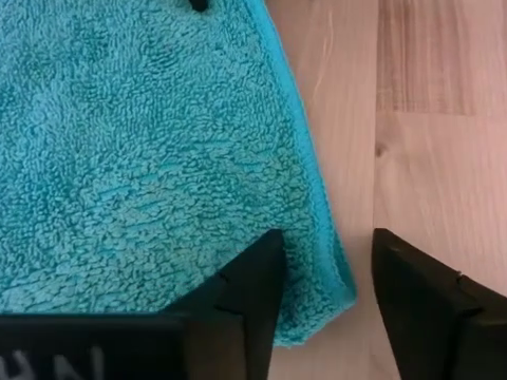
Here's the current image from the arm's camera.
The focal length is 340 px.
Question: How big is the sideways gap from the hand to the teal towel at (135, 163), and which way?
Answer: Left: 5.8 centimeters.

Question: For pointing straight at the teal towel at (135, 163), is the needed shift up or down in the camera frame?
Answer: Up.

